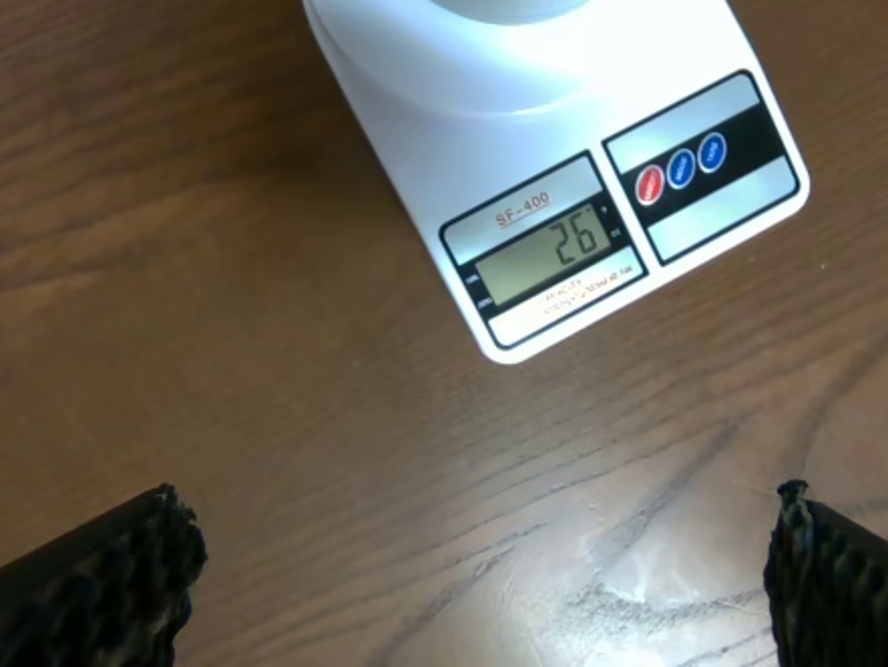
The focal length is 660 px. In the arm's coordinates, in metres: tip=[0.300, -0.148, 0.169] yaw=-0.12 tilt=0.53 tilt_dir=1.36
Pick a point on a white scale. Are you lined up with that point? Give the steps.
White scale: at (579, 135)
Going straight down, the gripper lands at: (465, 416)
Gap right in the picture ~ 0.042 m
Gap up in the picture ~ 0.112 m
Picture right, in the arm's axes = (cos(yaw), sin(yaw)) = (cos(-0.12), sin(-0.12)) = (0.993, -0.120)
Picture up, in the arm's axes = (-sin(yaw), cos(yaw)) = (0.120, 0.993)
Move = gap right * picture right + gap up * picture up = 0.042 * (0.993, -0.120) + 0.112 * (0.120, 0.993) = (0.055, 0.106) m
Target = tip + move = (0.300, -0.148) + (0.055, 0.106) = (0.355, -0.042) m
Length of the move = sqrt(0.055**2 + 0.106**2) = 0.119 m
Lined up (within 0.02 m)? 0.119 >= 0.02, so no
